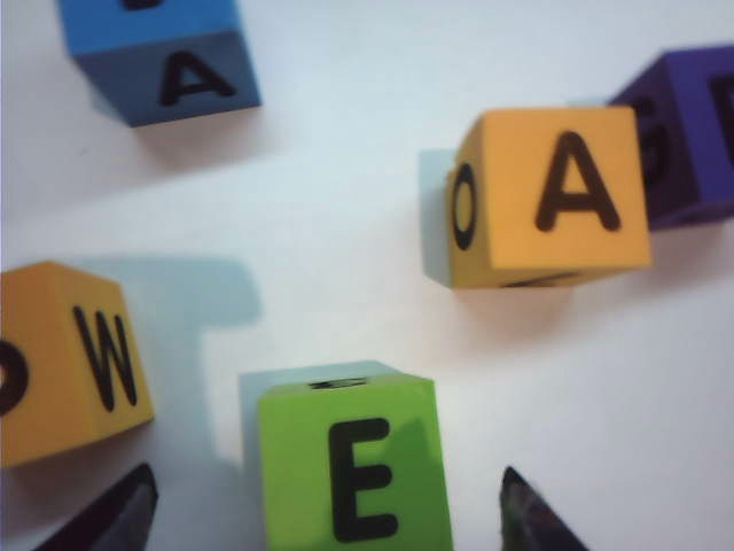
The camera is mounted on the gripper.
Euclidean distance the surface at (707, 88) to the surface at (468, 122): 82 mm
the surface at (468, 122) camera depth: 211 mm
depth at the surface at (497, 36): 218 mm
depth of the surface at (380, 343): 195 mm
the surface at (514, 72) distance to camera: 217 mm
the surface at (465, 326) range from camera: 200 mm
